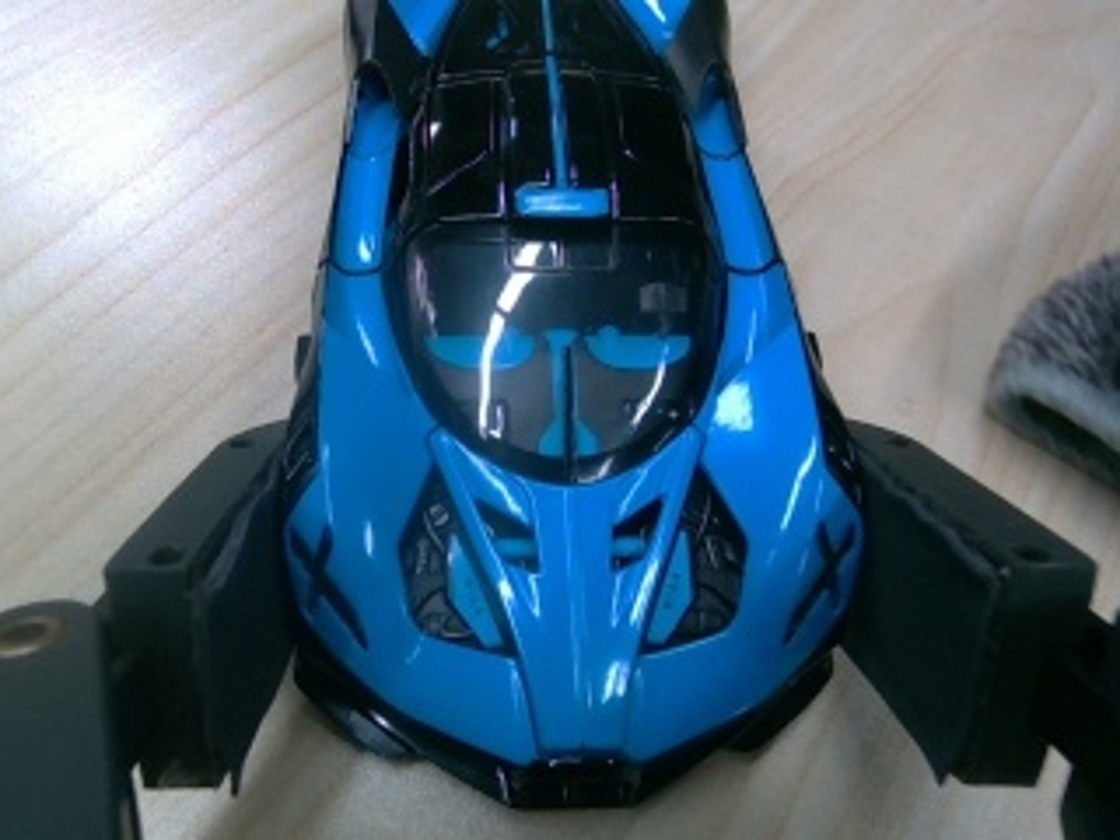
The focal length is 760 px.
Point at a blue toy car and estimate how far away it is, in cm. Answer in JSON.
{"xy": [572, 502], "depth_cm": 7.6}
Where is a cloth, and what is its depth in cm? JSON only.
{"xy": [1107, 390], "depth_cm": 10.5}
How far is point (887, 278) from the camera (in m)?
0.13
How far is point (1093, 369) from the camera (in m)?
0.11
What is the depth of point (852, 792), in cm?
9.3
